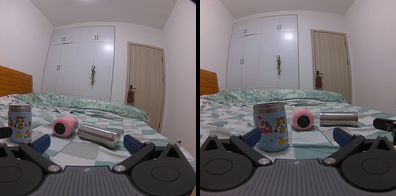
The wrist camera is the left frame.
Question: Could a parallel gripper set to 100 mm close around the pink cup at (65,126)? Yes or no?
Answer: Yes

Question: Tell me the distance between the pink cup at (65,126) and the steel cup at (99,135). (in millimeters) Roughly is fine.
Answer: 131

